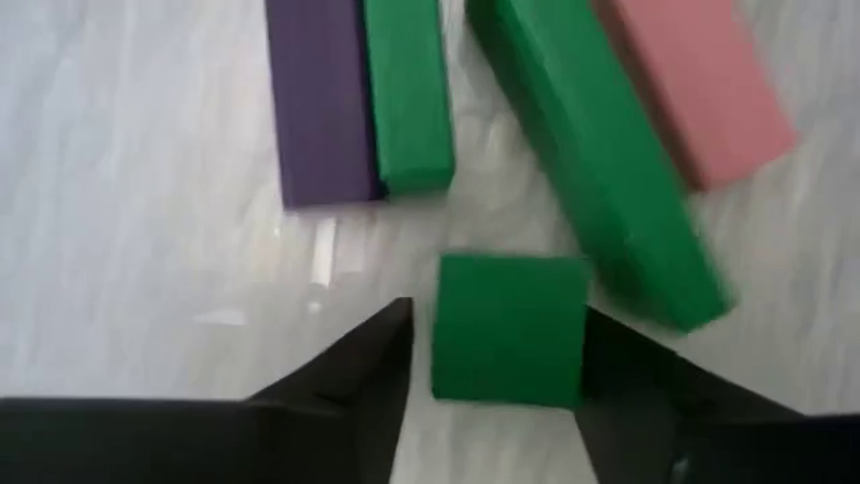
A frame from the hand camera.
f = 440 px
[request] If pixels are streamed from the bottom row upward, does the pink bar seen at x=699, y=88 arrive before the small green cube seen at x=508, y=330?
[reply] no
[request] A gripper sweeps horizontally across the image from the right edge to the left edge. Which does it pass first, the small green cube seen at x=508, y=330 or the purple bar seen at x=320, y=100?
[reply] the small green cube
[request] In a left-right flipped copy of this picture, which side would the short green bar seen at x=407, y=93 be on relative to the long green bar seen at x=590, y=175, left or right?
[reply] right
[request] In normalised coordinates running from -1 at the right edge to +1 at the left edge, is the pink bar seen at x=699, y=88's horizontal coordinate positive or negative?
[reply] negative
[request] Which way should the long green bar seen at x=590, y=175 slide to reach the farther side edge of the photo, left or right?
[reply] left
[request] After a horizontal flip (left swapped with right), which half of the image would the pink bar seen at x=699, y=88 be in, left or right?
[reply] left
